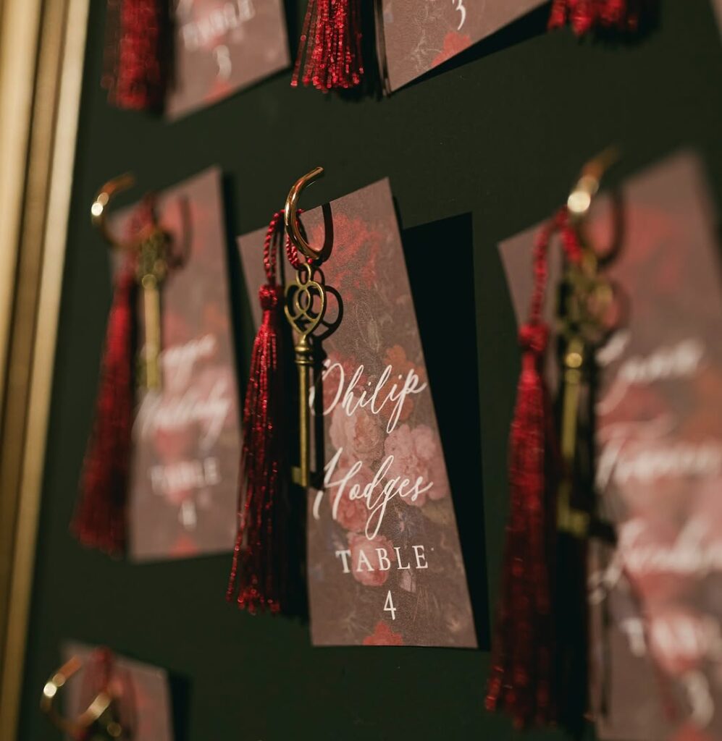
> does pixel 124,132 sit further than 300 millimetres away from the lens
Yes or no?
yes
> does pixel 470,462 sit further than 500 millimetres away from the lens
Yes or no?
no
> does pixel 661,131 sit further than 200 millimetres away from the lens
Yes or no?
yes
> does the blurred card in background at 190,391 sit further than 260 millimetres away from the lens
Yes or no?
yes
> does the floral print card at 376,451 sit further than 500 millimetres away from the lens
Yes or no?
no
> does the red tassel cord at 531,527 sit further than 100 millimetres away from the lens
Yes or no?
yes
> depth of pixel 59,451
In camera coordinates, pixel 59,451 has a depth of 501 millimetres.
